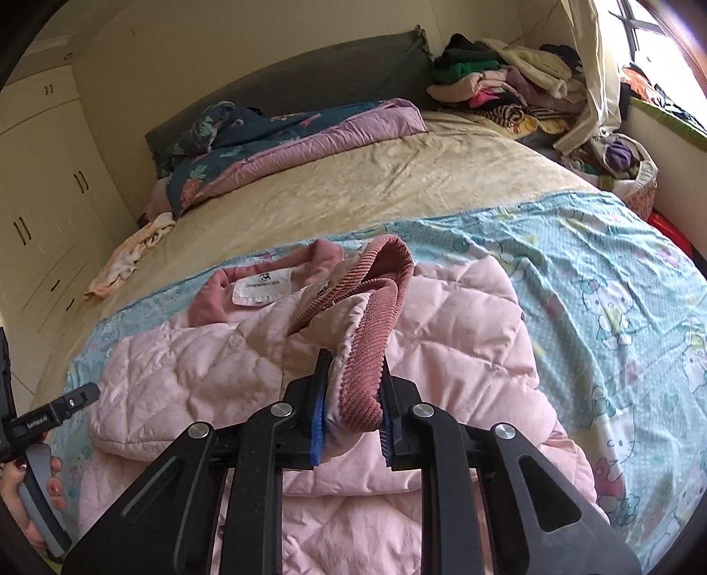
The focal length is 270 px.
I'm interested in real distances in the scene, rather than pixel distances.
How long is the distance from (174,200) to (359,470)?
1.390 m

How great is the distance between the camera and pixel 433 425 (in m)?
0.066

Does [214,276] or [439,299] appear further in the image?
[214,276]

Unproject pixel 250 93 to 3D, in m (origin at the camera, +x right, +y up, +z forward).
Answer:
(-0.677, 1.326, 1.374)

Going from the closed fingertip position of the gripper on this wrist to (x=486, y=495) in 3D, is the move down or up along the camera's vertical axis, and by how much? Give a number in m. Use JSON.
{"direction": "down", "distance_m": 0.018}

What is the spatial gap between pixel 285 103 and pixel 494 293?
1803mm

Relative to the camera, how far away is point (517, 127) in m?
1.008

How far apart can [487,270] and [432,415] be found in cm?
20.9

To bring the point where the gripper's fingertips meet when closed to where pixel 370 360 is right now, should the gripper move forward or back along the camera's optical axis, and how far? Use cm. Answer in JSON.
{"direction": "back", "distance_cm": 3.5}

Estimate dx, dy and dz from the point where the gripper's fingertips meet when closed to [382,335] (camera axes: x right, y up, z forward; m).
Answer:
(0.011, 0.019, -0.025)

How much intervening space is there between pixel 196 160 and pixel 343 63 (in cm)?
111.0

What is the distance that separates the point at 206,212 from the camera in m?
0.932

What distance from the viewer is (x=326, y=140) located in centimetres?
95.5

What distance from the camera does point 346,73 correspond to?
52.42 inches

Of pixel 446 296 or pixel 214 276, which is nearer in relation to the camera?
pixel 446 296

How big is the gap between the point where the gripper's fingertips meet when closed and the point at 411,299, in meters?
0.119

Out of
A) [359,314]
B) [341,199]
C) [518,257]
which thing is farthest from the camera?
[341,199]

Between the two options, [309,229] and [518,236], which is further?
[309,229]

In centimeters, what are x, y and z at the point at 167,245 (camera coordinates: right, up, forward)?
(-68.2, 16.6, 82.7)

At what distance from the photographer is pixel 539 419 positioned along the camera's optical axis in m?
0.135

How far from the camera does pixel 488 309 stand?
0.662 ft

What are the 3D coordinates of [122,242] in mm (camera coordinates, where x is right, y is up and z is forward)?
(-2209, 467, 1891)

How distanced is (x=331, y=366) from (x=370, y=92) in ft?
6.021

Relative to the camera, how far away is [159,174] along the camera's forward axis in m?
1.294

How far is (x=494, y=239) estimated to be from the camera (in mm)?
348

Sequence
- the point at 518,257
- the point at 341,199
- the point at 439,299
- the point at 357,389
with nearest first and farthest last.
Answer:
the point at 357,389 < the point at 439,299 < the point at 518,257 < the point at 341,199

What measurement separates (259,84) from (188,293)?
1.670 metres
